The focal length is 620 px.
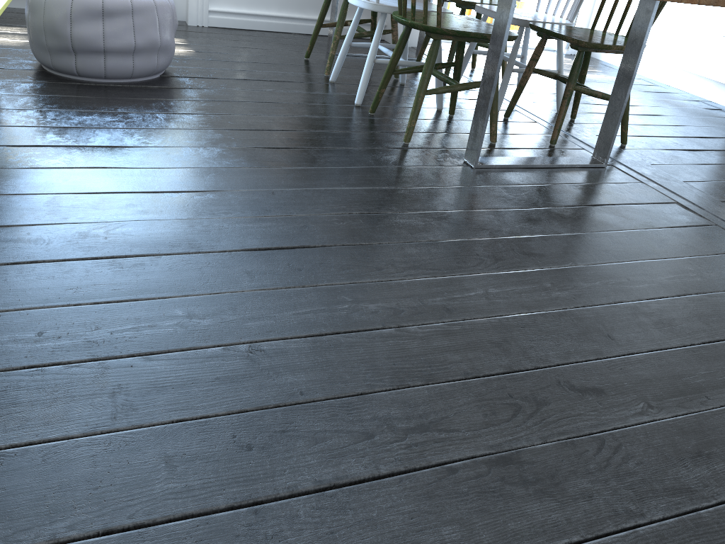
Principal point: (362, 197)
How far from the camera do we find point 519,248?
5.64ft

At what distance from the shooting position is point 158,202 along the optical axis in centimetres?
167

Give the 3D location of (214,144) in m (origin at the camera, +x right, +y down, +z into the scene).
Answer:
(-0.50, -0.18, 2.12)

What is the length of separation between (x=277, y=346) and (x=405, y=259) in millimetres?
483

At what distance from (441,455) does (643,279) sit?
3.02 feet

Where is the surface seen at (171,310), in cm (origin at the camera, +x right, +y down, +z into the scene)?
(-38, 23, 125)

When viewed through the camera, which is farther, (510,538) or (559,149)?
(559,149)

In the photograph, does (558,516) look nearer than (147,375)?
Yes

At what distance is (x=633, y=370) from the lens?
128cm

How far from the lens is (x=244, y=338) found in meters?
1.20

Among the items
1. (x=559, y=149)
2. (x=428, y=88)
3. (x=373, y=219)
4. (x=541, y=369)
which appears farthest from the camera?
(x=428, y=88)

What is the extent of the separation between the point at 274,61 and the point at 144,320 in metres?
2.32

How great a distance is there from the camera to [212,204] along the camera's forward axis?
5.58 ft

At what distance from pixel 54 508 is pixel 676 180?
236 cm

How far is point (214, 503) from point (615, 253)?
132 centimetres

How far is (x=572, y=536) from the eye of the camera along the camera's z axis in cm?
90

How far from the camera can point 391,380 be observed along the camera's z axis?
3.77 feet

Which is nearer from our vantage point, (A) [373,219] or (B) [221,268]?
(B) [221,268]

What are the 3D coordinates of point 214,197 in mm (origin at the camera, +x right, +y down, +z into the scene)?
(-412, 1, 1739)

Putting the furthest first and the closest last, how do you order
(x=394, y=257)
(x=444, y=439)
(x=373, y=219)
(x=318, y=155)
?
(x=318, y=155)
(x=373, y=219)
(x=394, y=257)
(x=444, y=439)

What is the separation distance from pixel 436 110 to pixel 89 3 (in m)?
1.52

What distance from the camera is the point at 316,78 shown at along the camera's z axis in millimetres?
3116

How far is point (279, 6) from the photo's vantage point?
13.3ft
